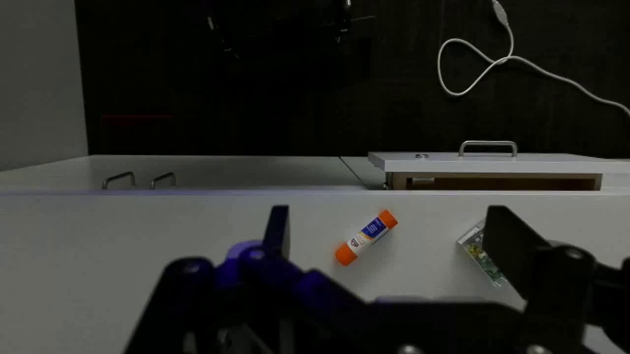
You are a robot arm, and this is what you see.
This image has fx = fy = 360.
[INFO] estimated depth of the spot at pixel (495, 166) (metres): 0.617
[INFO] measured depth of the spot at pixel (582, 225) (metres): 0.581
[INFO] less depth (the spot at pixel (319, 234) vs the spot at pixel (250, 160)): spot at pixel (319, 234)
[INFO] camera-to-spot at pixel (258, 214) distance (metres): 0.553
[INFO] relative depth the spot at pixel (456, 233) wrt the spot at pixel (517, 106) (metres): -0.857
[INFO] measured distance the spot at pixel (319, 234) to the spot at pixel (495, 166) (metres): 0.324
